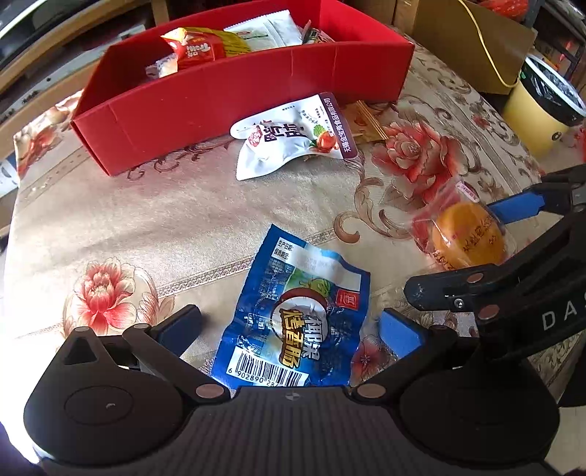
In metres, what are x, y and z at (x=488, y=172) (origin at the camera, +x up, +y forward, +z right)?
(0.069, 0.199, 0.181)

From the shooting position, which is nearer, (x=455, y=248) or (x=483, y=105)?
(x=455, y=248)

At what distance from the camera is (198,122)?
7.33 inches

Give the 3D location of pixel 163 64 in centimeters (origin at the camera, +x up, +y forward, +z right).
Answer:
(16.0, 18.1, -11.3)

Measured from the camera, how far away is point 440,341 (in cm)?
8.2

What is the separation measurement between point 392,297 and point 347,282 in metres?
0.03

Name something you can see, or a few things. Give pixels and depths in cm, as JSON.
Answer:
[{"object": "flowered tablecloth", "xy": [183, 220], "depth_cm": 17.4}]

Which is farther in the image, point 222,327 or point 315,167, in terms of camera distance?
point 315,167

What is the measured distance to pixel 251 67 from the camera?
0.519 ft

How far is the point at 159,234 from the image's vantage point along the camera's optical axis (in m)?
0.17

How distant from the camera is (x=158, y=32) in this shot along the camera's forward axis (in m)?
0.22

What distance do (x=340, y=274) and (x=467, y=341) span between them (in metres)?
0.08

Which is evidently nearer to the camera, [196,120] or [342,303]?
[342,303]

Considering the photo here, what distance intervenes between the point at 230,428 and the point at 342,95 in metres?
0.24

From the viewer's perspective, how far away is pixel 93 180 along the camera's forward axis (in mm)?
191

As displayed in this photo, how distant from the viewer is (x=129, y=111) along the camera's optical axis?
0.489 ft

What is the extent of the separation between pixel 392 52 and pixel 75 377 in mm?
273

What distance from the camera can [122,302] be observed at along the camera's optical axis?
148mm
